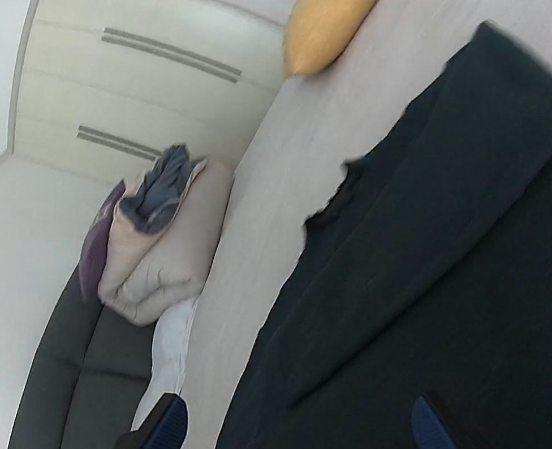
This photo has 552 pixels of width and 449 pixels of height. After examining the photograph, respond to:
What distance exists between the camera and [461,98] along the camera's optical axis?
0.235 meters

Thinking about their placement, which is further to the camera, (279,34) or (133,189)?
(279,34)

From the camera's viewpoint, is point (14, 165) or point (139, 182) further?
point (14, 165)

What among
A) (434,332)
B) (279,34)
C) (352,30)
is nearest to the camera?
(434,332)

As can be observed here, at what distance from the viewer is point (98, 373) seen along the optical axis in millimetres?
1405

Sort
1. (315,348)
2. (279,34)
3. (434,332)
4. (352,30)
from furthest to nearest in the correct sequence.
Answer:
(279,34) → (352,30) → (315,348) → (434,332)

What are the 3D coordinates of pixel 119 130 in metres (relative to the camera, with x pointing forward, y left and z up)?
(2.524, 1.230, 0.793)

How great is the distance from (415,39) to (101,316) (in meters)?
1.783

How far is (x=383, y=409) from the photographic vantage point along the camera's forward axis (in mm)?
201

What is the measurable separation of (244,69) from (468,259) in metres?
2.473

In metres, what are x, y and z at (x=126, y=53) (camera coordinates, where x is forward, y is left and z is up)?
(2.175, 1.081, 1.298)

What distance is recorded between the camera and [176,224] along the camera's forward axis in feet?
4.500

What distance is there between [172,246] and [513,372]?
1.300 meters

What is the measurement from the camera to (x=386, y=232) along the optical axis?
0.889ft

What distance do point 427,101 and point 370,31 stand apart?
1.333 ft

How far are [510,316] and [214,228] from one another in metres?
1.364

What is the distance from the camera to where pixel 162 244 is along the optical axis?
1317 millimetres

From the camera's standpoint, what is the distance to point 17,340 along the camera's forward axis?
61.49 inches

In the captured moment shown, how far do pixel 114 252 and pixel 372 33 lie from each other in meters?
1.206

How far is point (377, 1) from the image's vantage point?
63.4 centimetres

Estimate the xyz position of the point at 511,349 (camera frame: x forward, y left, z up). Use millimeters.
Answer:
(134, -115, -55)

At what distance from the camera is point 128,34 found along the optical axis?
2.090 metres

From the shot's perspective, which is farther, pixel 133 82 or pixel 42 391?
pixel 133 82
